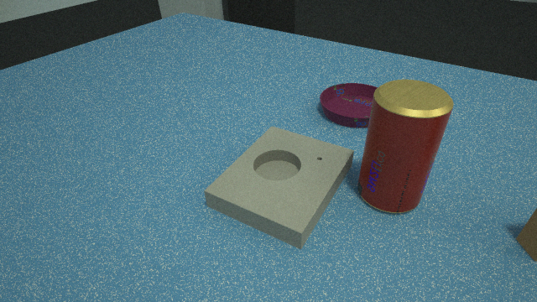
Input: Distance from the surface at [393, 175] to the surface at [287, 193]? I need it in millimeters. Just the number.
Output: 104
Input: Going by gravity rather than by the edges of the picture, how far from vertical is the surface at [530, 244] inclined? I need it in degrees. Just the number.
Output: 0
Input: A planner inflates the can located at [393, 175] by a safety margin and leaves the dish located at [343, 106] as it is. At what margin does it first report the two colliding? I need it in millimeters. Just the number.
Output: 91
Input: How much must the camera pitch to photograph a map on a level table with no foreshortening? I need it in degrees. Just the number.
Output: 53
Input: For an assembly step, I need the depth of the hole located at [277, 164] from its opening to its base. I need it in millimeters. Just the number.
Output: 16
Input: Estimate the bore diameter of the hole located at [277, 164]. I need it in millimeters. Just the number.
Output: 54
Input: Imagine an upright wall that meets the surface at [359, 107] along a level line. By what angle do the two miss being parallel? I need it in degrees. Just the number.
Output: 90
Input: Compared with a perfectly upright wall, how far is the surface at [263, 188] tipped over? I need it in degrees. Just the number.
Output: 90
